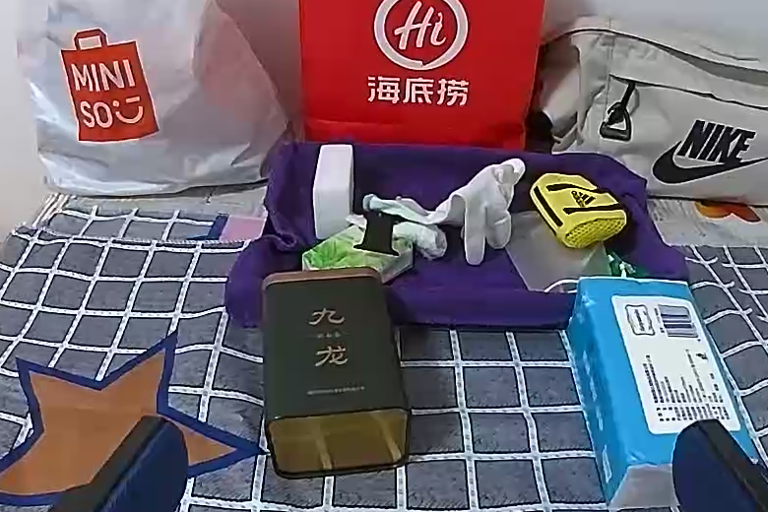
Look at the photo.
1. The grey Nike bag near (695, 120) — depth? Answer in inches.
Maybe 22.8 in.
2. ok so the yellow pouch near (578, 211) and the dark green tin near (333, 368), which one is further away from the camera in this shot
The yellow pouch is deeper.
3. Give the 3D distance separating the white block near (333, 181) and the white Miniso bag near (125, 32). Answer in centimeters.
21.7 cm
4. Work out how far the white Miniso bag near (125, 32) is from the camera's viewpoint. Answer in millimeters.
I'd say 421 mm.
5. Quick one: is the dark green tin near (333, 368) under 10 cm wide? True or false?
True
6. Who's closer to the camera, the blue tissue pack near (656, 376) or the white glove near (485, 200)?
The blue tissue pack is nearer the lens.
